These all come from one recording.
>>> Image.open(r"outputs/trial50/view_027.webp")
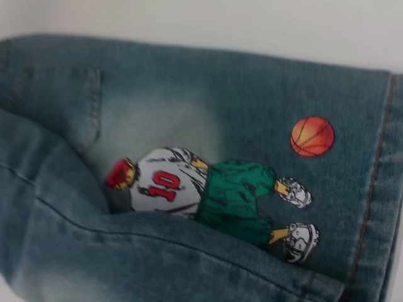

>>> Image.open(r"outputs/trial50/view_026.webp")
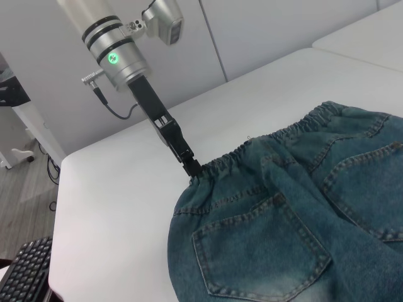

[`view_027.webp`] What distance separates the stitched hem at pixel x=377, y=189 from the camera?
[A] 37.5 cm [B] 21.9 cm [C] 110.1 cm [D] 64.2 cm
B
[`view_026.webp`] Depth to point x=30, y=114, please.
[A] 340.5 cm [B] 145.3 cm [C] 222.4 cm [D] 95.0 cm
B
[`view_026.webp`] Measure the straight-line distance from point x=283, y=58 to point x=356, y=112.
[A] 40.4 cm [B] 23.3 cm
A
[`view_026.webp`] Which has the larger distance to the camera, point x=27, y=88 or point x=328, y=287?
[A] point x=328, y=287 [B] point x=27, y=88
B
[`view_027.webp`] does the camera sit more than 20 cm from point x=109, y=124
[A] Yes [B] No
A
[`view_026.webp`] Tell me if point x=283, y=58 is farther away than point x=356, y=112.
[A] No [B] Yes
B
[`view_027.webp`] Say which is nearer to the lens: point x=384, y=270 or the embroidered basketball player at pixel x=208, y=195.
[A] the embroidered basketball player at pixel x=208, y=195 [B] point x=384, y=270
B
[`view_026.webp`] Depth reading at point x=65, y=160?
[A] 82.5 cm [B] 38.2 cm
A
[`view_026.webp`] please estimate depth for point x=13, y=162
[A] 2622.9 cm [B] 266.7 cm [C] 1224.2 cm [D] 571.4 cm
B
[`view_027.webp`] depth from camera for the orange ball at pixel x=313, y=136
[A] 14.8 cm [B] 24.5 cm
B
